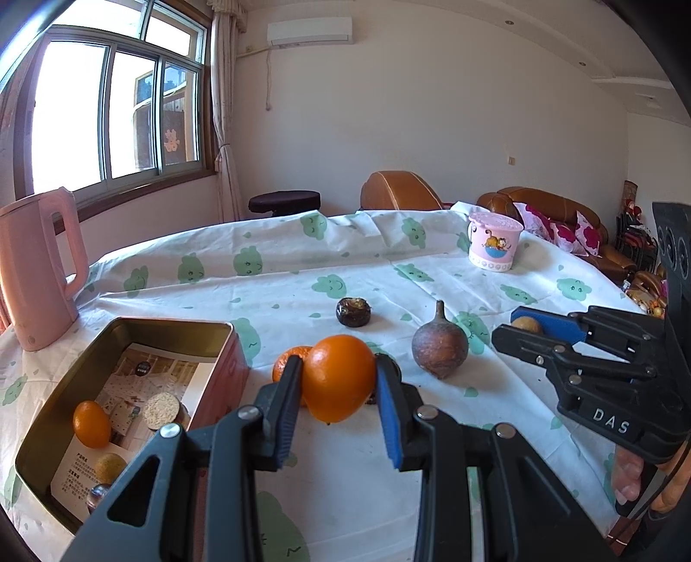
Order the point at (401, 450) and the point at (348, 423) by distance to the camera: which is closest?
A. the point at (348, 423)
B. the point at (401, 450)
B. the point at (401, 450)
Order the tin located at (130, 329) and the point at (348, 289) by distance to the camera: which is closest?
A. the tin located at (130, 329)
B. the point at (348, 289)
A. the tin located at (130, 329)
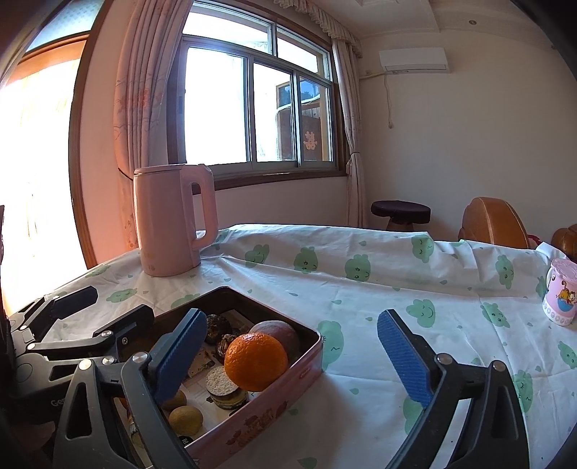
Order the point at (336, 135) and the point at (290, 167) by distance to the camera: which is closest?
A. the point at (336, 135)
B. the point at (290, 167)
B. the point at (290, 167)
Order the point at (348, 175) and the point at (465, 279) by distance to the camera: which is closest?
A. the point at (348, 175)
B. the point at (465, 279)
B. the point at (465, 279)
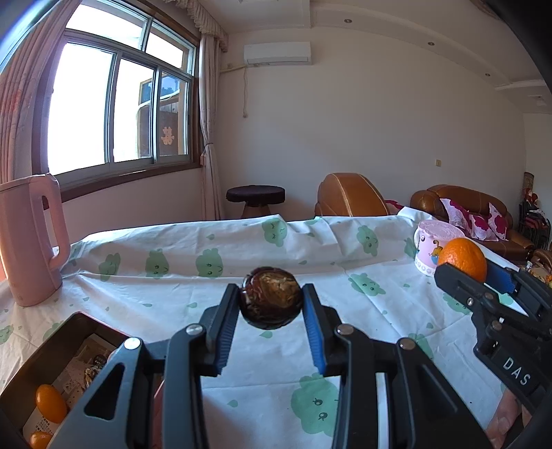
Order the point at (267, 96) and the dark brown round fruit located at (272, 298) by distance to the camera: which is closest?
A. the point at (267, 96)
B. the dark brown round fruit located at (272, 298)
B. the dark brown round fruit located at (272, 298)
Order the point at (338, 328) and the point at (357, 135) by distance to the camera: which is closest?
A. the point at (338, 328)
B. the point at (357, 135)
A. the point at (338, 328)
